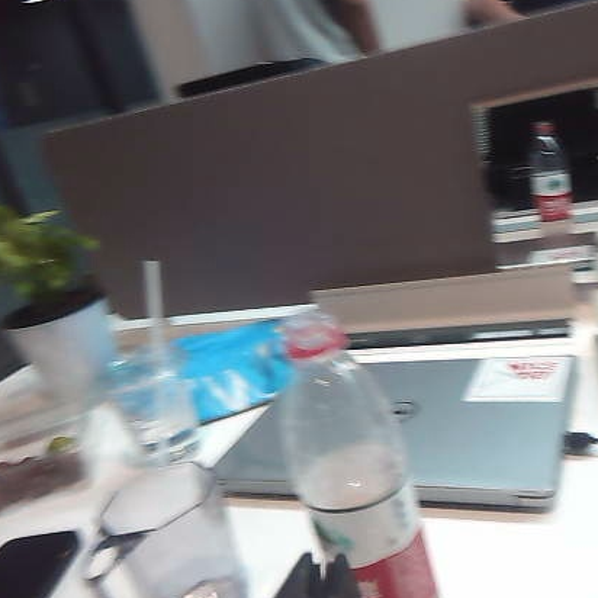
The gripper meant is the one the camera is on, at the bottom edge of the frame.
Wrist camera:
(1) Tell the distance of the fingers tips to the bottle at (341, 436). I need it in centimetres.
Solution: about 26.8cm
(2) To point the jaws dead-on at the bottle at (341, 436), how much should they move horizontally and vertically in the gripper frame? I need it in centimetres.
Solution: 2.1cm to the left, 16.0cm down
